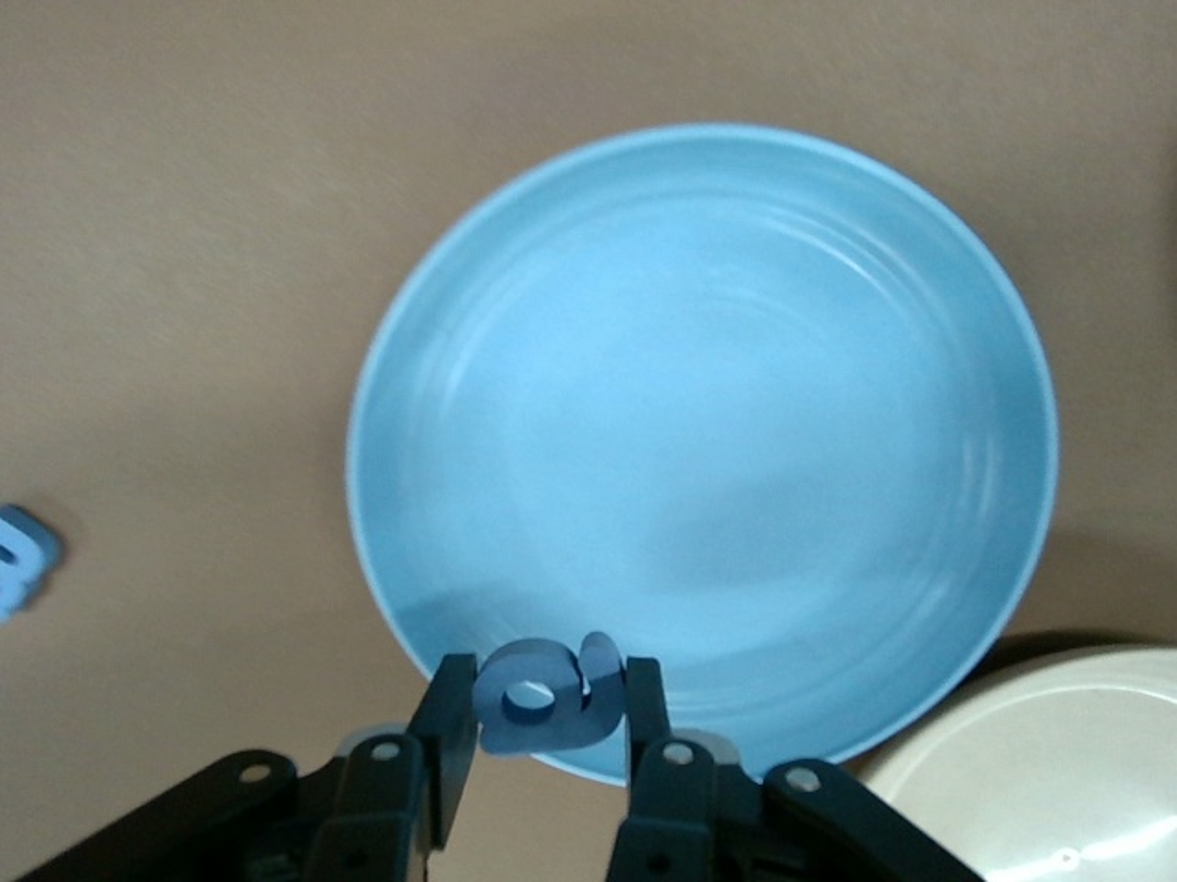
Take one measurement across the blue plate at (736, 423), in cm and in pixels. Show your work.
Real span: about 19.1 cm
Opposite edges: (377, 333), (1046, 535)
Apparent span = sqrt((1046 - 377)^2 + (535 - 333)^2) = 699 px
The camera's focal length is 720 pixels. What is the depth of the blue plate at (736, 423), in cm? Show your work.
Distance from the camera = focal length * real span / apparent span = 720 * 19.1 / 699 = 19.7 cm
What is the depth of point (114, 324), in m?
0.215
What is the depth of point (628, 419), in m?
0.215
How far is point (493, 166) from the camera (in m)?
0.200
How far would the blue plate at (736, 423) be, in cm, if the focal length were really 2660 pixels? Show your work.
Distance from the camera = focal length * real span / apparent span = 2660 * 19.1 / 699 = 72.7 cm
